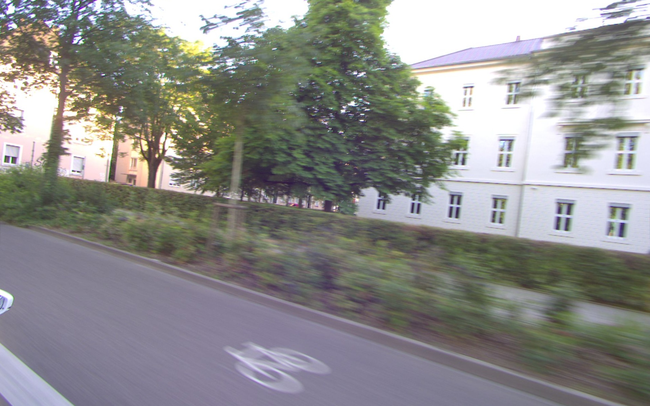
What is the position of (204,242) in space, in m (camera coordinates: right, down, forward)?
(-2.89, 0.68, 7.92)

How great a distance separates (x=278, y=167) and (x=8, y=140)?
109 ft

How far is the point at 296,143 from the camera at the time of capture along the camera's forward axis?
14.5 metres

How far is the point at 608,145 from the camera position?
18.2ft

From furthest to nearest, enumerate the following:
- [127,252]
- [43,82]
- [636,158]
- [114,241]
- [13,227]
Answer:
[636,158]
[43,82]
[13,227]
[114,241]
[127,252]

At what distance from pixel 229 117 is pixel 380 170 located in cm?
891

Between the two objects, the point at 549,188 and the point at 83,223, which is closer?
the point at 83,223

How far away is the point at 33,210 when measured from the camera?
951 centimetres

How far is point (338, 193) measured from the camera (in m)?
16.9

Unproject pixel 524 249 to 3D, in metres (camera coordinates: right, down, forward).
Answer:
(5.31, 0.96, 8.95)

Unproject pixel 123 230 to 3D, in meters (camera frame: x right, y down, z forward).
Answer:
(-4.77, 0.42, 7.87)

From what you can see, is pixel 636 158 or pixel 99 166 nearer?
pixel 636 158

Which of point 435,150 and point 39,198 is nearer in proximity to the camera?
point 39,198

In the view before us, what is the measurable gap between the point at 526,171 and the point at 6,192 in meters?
26.8

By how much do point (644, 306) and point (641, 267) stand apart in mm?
928

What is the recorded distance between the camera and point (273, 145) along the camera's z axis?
14.0 m

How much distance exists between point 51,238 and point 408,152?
13.7m

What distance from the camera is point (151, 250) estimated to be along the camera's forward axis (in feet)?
25.9

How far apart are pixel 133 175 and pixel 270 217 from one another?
137 feet

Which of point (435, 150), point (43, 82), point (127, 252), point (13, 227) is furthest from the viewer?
point (435, 150)

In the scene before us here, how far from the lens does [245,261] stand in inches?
308

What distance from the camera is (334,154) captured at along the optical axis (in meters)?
15.3

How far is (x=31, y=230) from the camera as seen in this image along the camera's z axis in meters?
9.45
